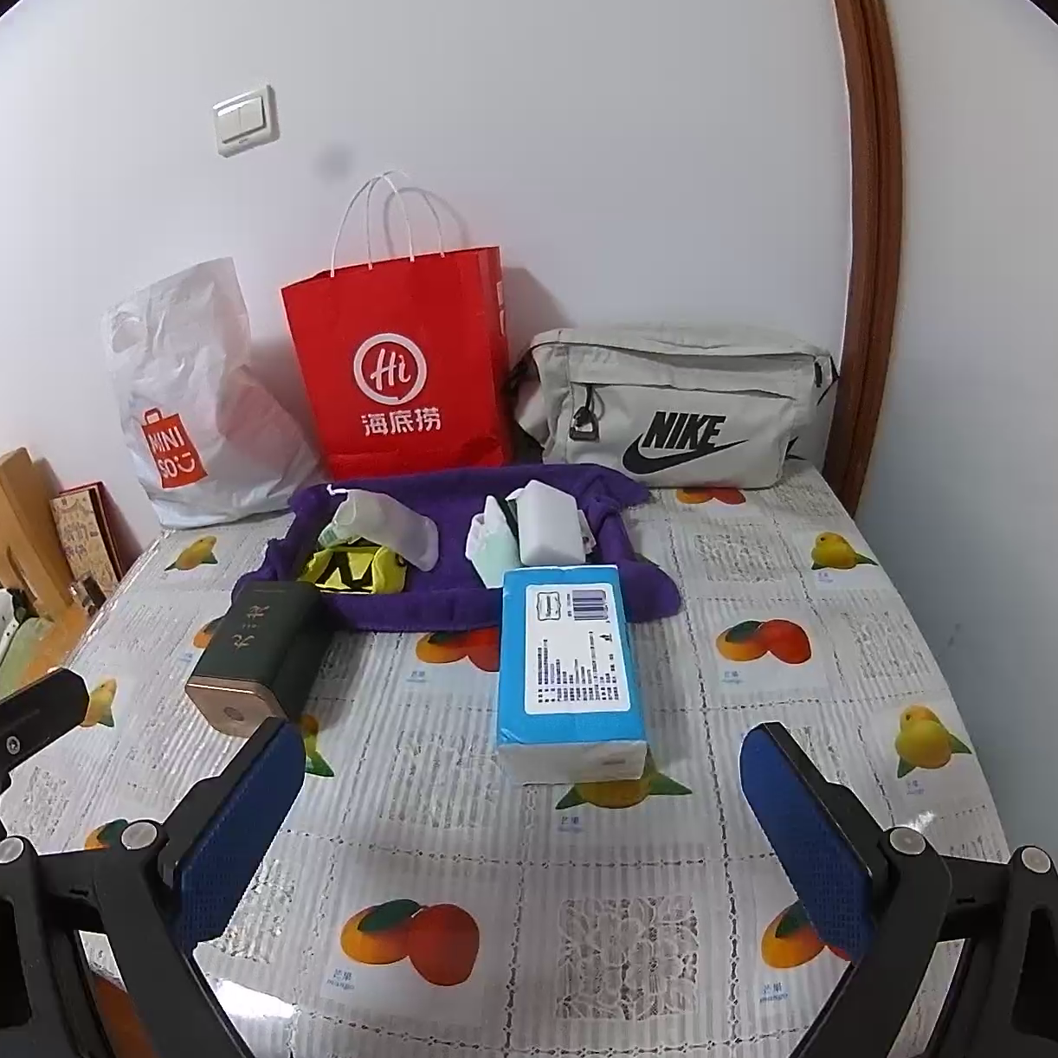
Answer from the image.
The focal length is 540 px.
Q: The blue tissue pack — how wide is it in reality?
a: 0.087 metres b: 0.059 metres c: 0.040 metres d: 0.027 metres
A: a
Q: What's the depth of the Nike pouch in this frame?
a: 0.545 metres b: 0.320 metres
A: a
